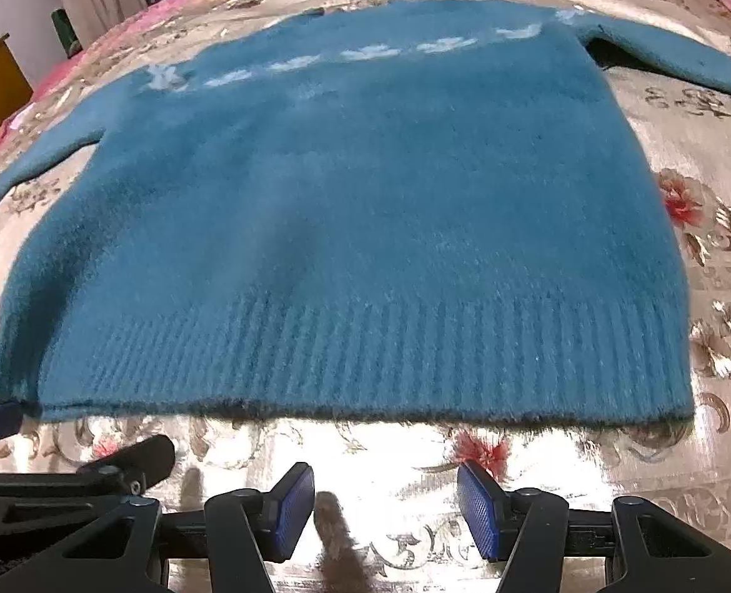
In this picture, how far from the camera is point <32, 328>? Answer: 241 mm
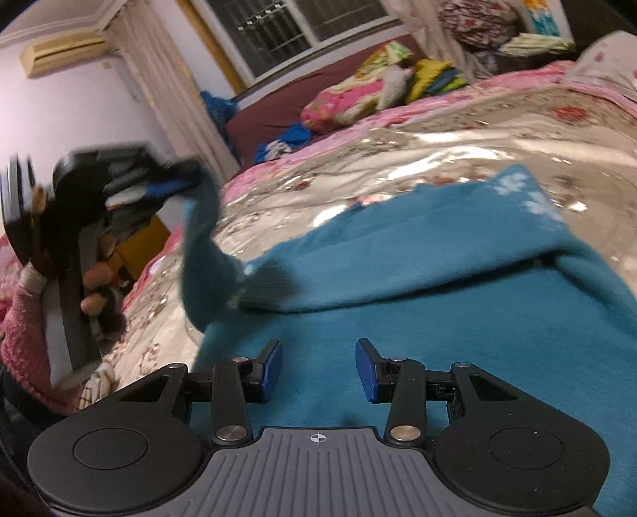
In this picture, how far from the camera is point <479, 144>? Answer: 441 mm
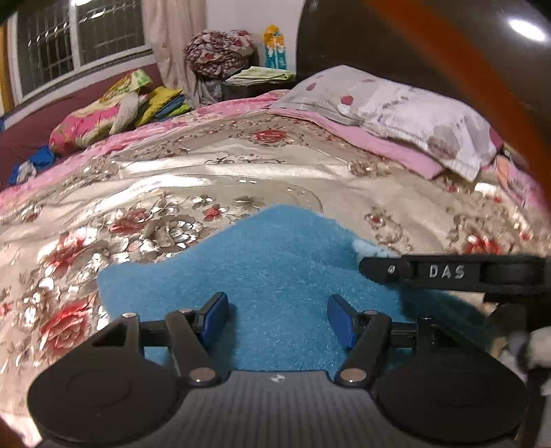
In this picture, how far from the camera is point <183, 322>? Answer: 92 mm
